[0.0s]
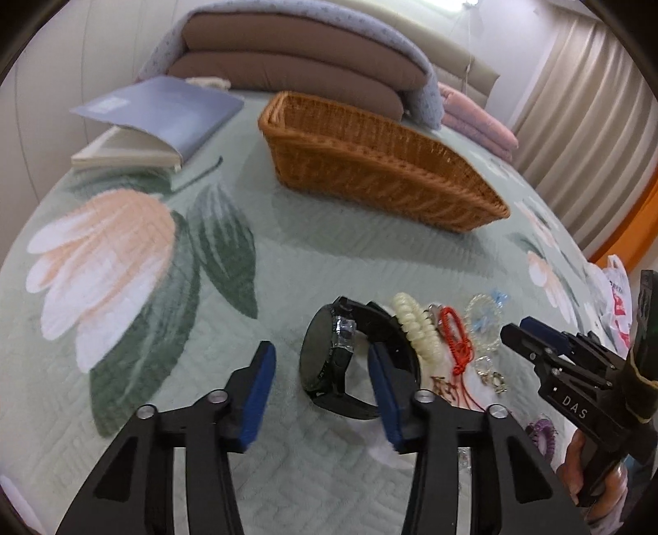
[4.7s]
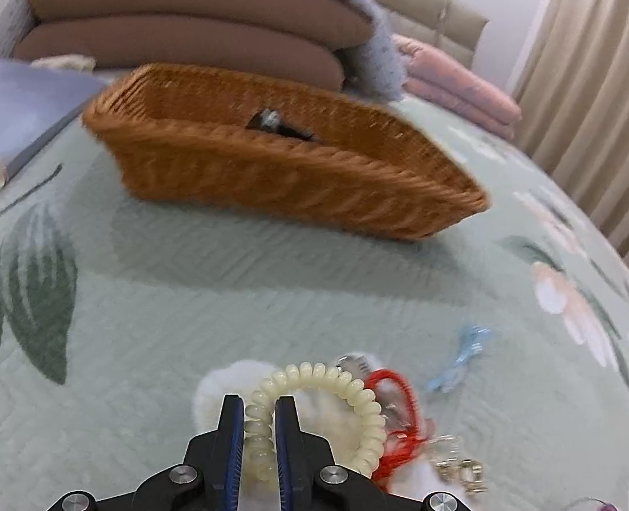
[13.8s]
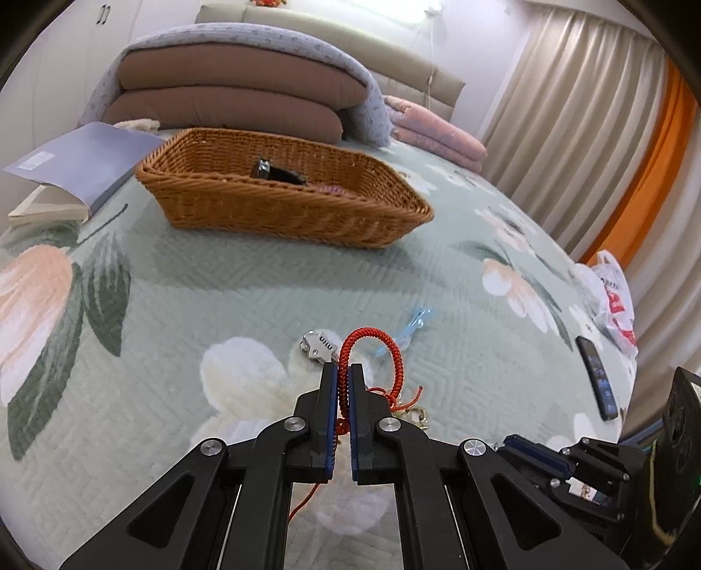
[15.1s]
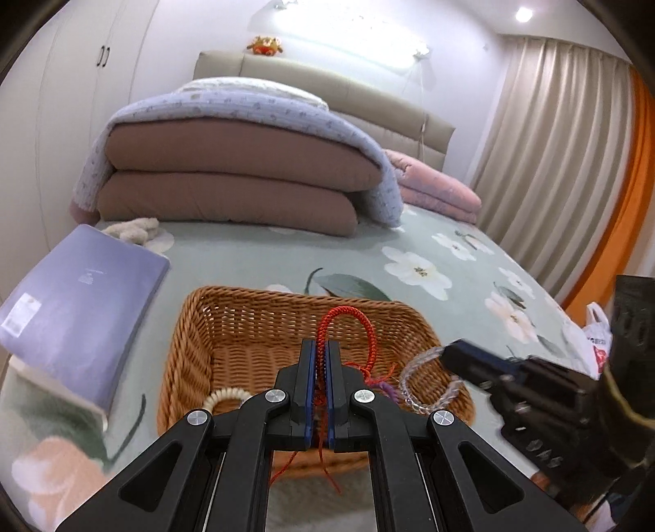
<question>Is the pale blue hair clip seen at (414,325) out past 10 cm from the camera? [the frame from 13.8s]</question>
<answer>yep</answer>
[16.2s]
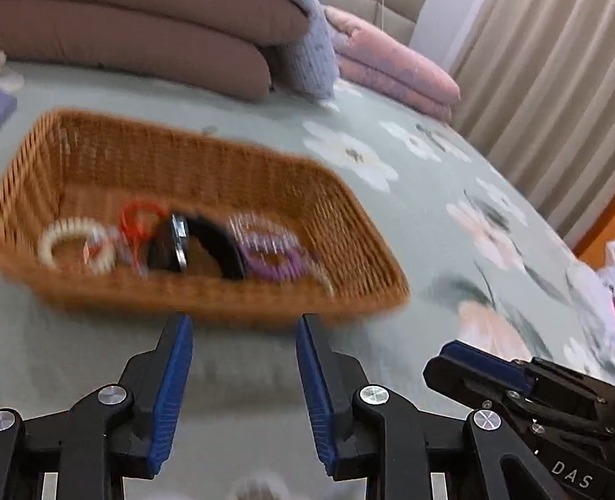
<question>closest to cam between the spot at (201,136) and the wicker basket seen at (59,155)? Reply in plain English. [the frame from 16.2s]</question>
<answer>Between the spot at (201,136) and the wicker basket seen at (59,155), the one that comes first in depth is the wicker basket seen at (59,155).</answer>
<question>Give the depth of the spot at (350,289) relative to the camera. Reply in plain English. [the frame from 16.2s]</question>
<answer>The z-distance from the camera to the spot at (350,289) is 31.1 cm.</answer>
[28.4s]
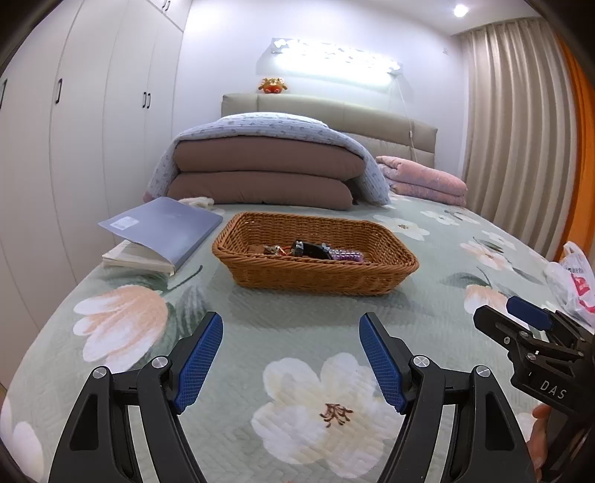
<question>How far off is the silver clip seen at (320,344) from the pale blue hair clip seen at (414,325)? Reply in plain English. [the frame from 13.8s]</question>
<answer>A string stretched from the pale blue hair clip seen at (414,325) to the silver clip seen at (320,344) would measure 8.1 cm.</answer>
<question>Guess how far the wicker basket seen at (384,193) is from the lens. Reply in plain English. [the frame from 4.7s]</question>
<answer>The distance between the camera and the wicker basket seen at (384,193) comes out to 22.1 cm.</answer>
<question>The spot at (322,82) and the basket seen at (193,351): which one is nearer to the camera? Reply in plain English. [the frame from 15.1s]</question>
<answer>Between the basket seen at (193,351) and the spot at (322,82), the nearer to the camera turns out to be the basket seen at (193,351).</answer>
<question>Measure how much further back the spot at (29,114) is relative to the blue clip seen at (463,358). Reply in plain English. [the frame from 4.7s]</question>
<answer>The offset in depth of the spot at (29,114) relative to the blue clip seen at (463,358) is 4.0 cm.</answer>
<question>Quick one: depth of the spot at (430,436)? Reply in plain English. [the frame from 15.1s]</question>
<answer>The camera is separated from the spot at (430,436) by 6.3 cm.</answer>
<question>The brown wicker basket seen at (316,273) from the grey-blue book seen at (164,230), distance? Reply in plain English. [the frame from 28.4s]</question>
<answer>The actual distance between the brown wicker basket seen at (316,273) and the grey-blue book seen at (164,230) is close to 29.5 cm.</answer>
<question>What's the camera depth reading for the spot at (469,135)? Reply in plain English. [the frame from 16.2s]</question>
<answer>The camera sees the spot at (469,135) at a depth of 199.5 cm.</answer>
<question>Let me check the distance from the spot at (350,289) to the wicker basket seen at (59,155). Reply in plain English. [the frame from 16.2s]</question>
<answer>A string stretched from the spot at (350,289) to the wicker basket seen at (59,155) would measure 26.4 cm.</answer>
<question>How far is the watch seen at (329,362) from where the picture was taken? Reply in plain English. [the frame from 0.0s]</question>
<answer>The watch seen at (329,362) lies at roughly 10.3 cm from the camera.</answer>
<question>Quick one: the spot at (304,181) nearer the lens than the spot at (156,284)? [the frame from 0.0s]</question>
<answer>nope</answer>
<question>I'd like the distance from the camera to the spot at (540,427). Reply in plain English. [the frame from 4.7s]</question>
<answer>The spot at (540,427) sits 18.0 cm from the camera.</answer>
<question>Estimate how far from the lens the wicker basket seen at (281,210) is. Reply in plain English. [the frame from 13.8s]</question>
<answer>The camera sees the wicker basket seen at (281,210) at a depth of 21.4 cm.</answer>
